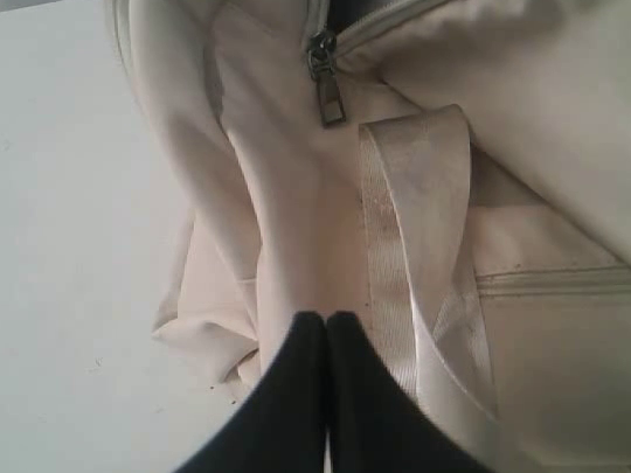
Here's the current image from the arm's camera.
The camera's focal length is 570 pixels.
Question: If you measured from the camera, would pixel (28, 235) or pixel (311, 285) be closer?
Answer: pixel (311, 285)

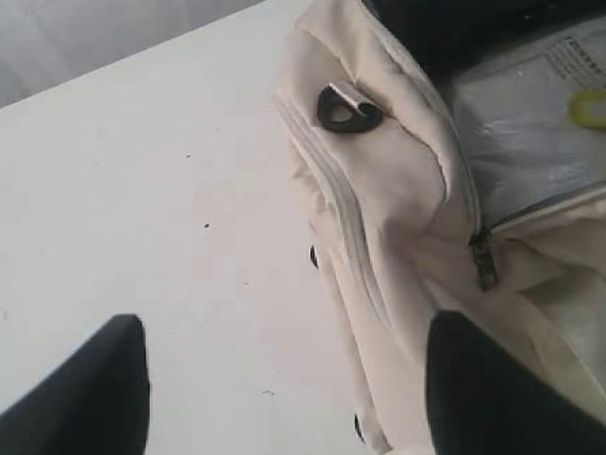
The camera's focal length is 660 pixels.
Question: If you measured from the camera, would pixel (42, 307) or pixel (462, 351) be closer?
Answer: pixel (462, 351)

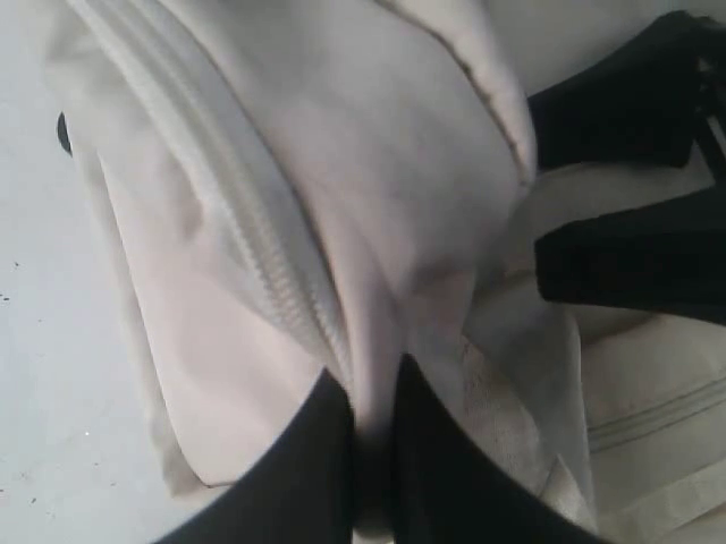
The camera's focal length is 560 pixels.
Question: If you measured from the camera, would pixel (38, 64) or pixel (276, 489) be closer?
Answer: pixel (276, 489)

